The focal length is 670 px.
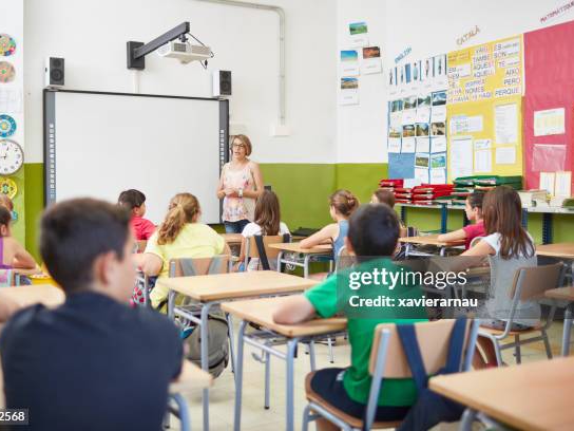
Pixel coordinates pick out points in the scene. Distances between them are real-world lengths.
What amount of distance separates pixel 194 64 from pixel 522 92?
3321 millimetres

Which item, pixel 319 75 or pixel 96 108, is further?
pixel 319 75

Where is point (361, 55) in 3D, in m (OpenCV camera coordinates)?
(0.85, -1.83, 7.67)

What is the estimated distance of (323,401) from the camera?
2281 millimetres

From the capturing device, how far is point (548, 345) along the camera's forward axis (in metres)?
3.66

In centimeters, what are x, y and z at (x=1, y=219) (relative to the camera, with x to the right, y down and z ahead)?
(-151, 2, 352)

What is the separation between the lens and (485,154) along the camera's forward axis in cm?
637

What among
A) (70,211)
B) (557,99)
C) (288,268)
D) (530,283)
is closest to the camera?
(70,211)

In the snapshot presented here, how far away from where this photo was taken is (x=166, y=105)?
22.7 ft

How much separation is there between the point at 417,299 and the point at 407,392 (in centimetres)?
35

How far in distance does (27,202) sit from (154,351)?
17.3 ft

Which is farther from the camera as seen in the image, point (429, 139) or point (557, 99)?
point (429, 139)

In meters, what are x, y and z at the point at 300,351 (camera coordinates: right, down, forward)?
(0.09, 0.95, 4.68)

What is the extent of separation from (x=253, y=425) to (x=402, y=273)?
1382mm

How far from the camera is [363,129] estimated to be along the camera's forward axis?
7750 millimetres

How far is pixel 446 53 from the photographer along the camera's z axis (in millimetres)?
6716

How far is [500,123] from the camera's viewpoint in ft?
20.4

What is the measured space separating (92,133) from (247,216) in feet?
5.70

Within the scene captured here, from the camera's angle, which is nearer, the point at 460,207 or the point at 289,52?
the point at 460,207

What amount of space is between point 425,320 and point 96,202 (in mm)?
1388

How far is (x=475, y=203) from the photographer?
494 centimetres

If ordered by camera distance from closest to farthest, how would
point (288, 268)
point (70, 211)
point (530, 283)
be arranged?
point (70, 211) < point (530, 283) < point (288, 268)

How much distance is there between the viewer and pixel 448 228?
6728mm
